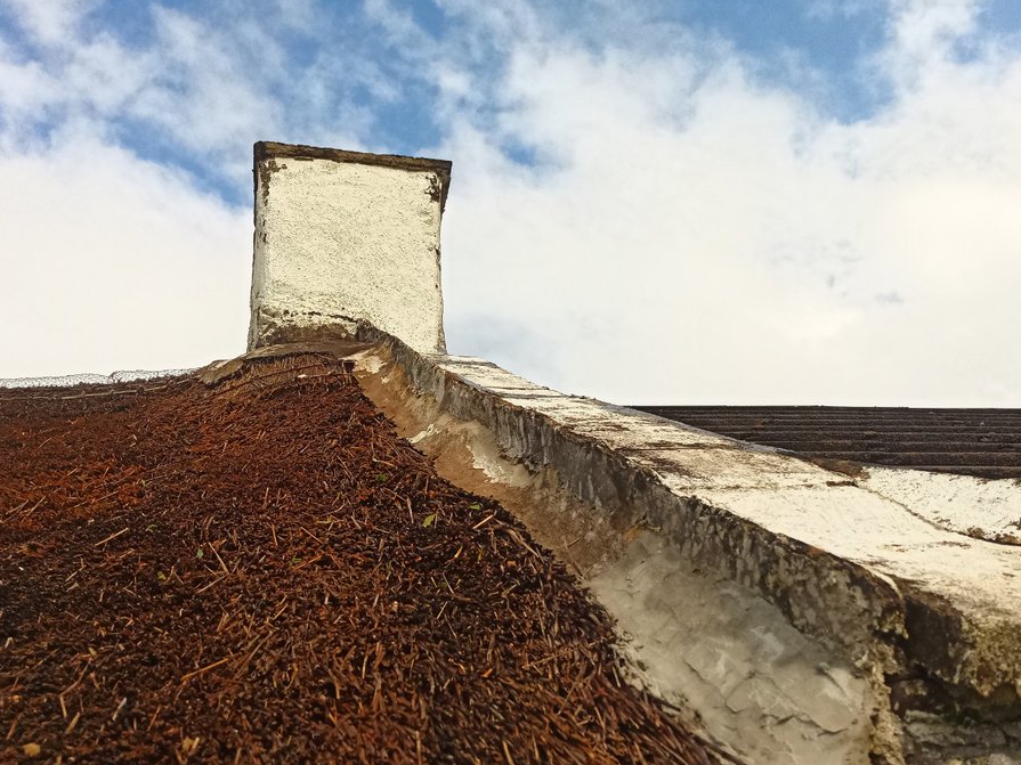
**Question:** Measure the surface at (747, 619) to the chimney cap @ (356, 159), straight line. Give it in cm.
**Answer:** approximately 301.9 cm

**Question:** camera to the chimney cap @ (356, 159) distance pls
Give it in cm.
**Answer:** approximately 384.6 cm

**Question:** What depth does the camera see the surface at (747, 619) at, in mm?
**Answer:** approximately 1549 mm

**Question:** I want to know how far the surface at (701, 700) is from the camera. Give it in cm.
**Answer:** approximately 151.7 cm

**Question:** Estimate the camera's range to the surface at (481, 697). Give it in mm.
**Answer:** approximately 1474 mm

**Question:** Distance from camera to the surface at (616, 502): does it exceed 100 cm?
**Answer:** yep

